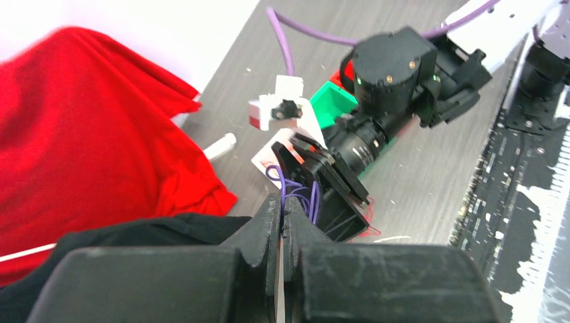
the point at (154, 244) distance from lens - 34 centimeters
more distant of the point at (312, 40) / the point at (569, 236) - the point at (312, 40)
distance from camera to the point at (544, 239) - 48 centimeters
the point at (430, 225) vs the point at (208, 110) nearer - the point at (430, 225)
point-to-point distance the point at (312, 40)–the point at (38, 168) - 66 centimeters
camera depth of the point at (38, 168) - 43 centimeters
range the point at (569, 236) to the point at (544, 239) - 3 centimeters
